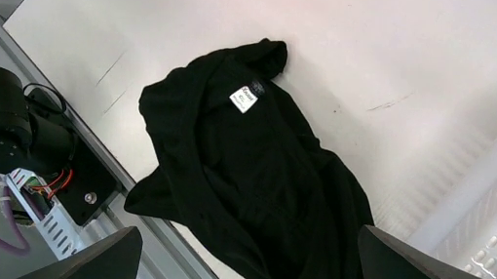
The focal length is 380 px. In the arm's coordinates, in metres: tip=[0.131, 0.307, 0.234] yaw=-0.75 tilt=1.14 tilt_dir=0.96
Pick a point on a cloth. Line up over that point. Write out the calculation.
Cloth: at (271, 202)
Spot straight below the gripper: (309, 260)
Error right in the picture ≈ -0.031 m
Error up in the picture ≈ 0.049 m
Picture right, in the arm's axes = (cos(yaw), sin(yaw)) = (cos(-0.75), sin(-0.75)) = (0.732, -0.682)
Picture up, in the arm's axes = (-sin(yaw), cos(yaw)) = (0.682, 0.732)
Move = error right × picture right + error up × picture up = -0.031 × (0.732, -0.682) + 0.049 × (0.682, 0.732) = (0.011, 0.057) m
Target = tip + move = (0.131, 0.307) + (0.011, 0.057) = (0.142, 0.364) m
Distance to move = √(0.011² + 0.057²) = 0.058 m
Lined up before the move (within 0.02 m)? 0.058 ≥ 0.02, so no
